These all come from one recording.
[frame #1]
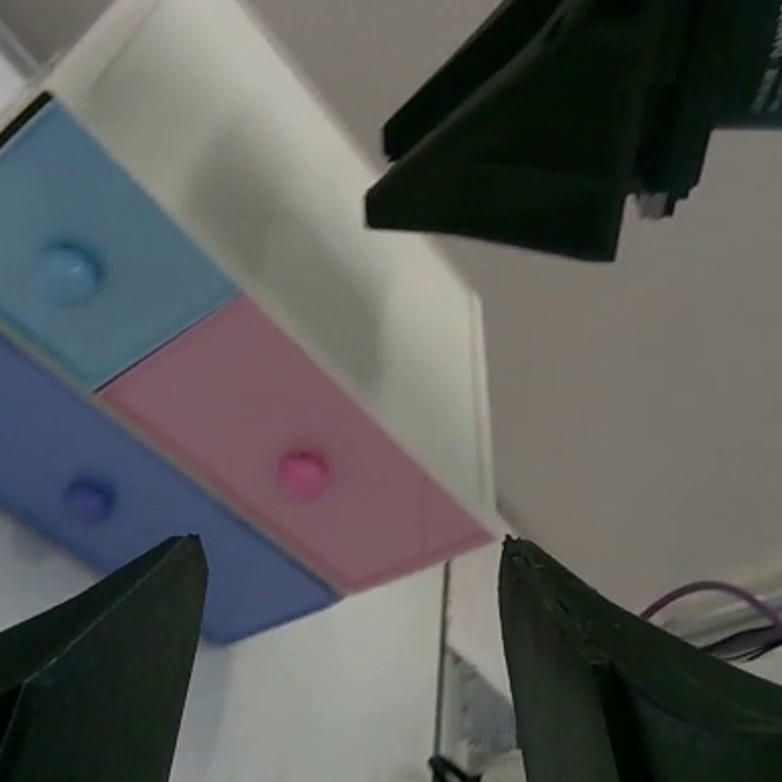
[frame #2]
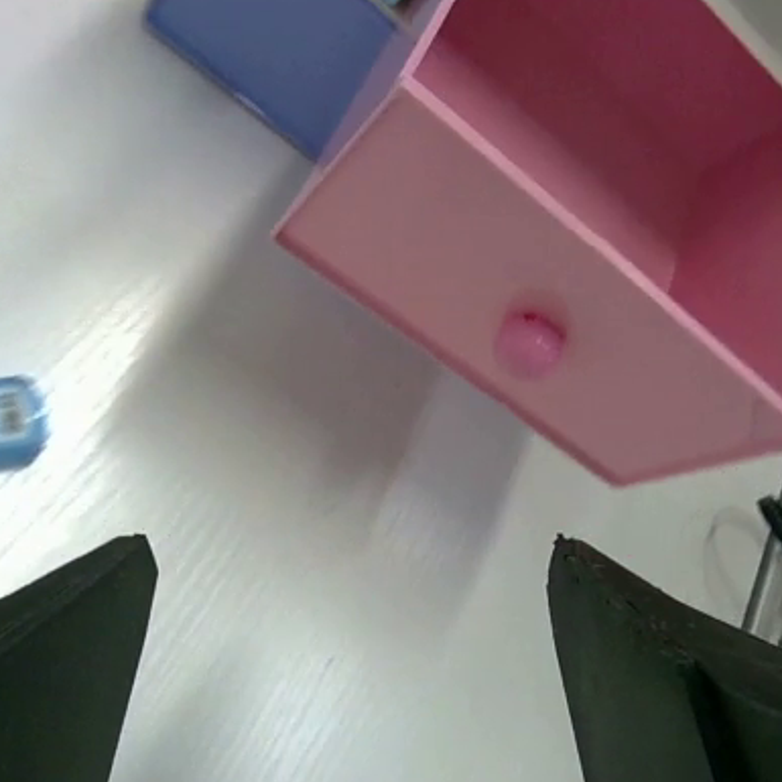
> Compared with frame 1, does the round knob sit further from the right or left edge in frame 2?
left
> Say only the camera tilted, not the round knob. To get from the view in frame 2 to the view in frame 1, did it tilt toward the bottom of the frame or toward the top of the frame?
toward the top of the frame
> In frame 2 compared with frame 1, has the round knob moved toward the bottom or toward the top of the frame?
toward the top
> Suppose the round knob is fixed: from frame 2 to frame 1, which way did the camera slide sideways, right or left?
right
